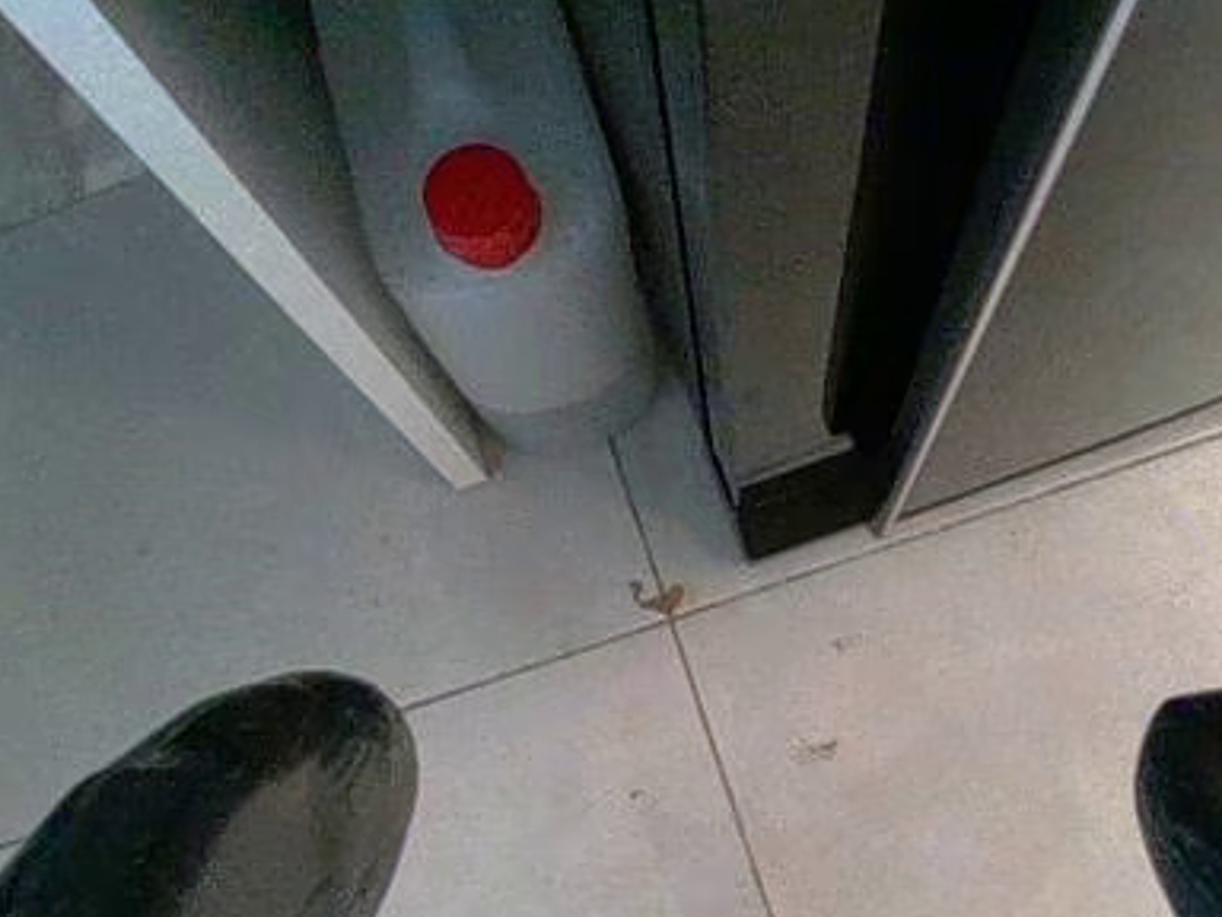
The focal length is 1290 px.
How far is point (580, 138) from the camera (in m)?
0.496
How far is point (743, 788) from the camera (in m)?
0.674
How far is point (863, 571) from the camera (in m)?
0.686
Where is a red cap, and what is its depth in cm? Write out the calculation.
Location: (485, 202)
Edges: (446, 151), (518, 260)
Size in the image = sqrt((518 - 446)^2 + (260 - 151)^2) = 131 px
True size: about 4.9 cm
Depth = focal length * true size / size in the image = 1290 * 4.9 / 131 = 48.3 cm
